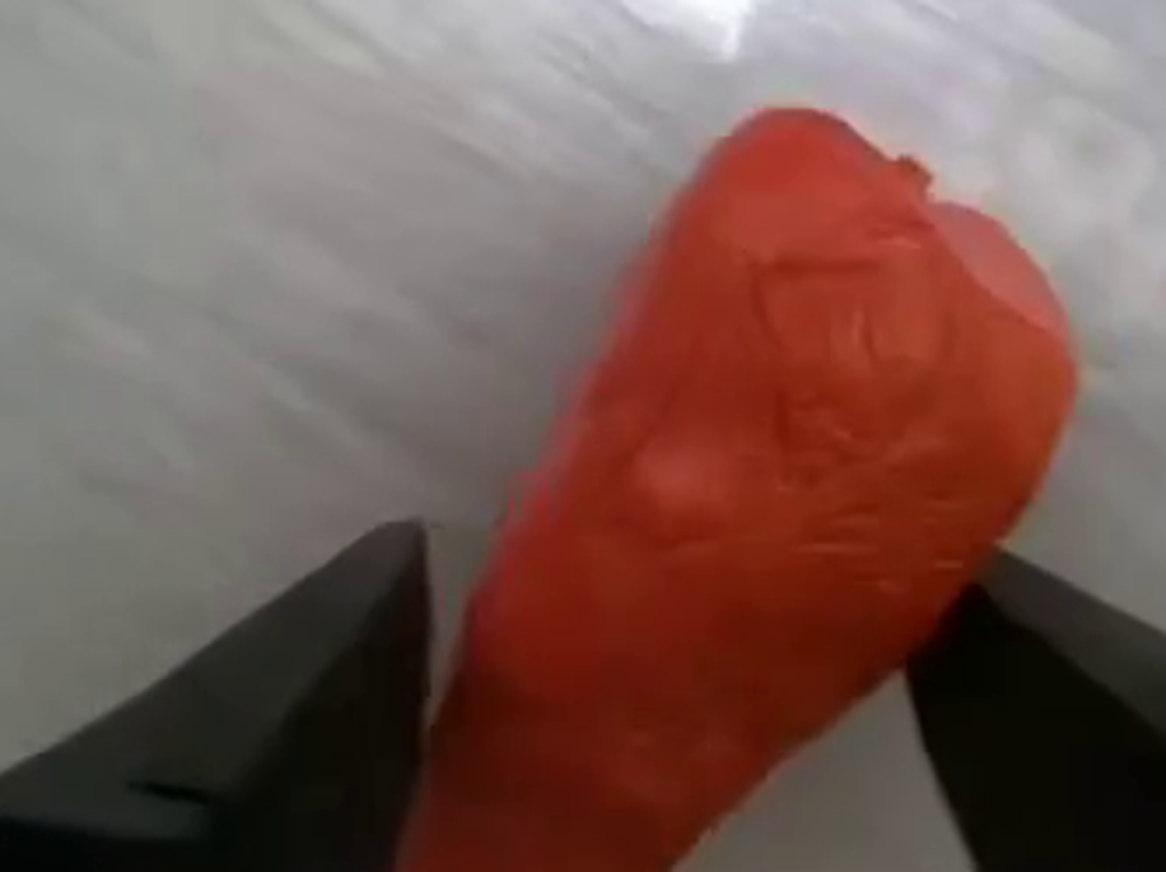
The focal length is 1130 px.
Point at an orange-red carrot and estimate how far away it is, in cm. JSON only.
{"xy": [737, 551], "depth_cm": 8.2}
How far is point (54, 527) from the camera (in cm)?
13.6
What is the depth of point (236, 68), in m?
0.126
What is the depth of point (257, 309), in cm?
13.0
